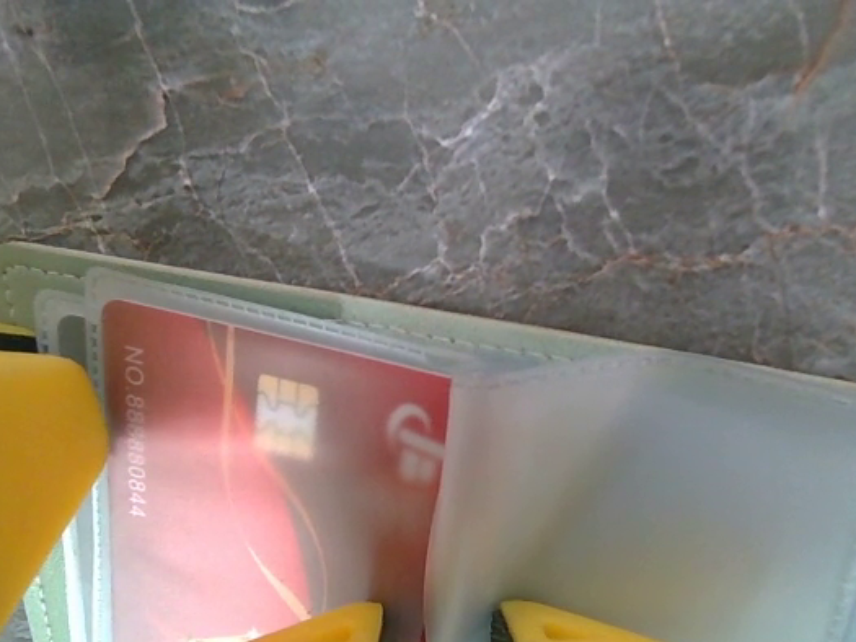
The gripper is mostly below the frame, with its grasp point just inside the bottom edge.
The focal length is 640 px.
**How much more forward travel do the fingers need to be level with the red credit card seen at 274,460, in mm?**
Around 5 millimeters.

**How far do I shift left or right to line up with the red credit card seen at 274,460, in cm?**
Left by 2.4 centimeters.

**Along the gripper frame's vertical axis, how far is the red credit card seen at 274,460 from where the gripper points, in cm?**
Up by 2.5 centimeters.

